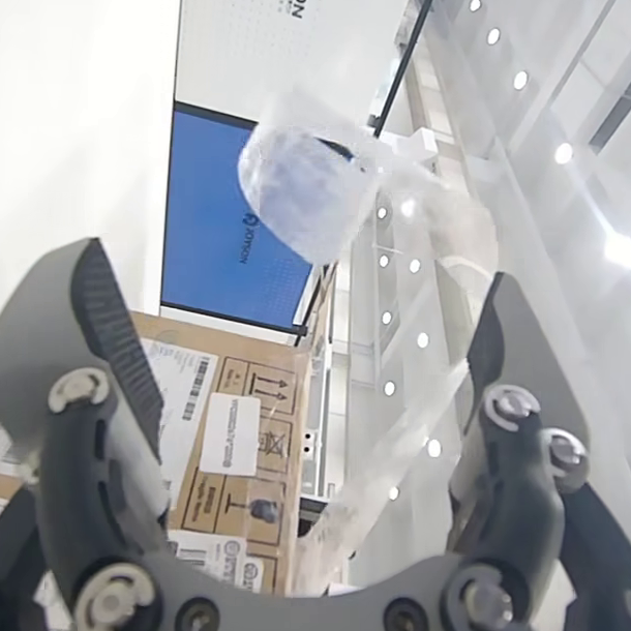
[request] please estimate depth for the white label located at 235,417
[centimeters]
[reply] Around 29 cm
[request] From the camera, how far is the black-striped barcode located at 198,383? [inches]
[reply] Around 12 in
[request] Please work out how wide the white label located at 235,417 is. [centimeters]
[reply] Around 3 cm
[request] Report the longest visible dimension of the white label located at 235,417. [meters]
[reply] Around 0.05 m
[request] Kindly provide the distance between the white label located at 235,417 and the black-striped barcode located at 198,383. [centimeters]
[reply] Around 3 cm
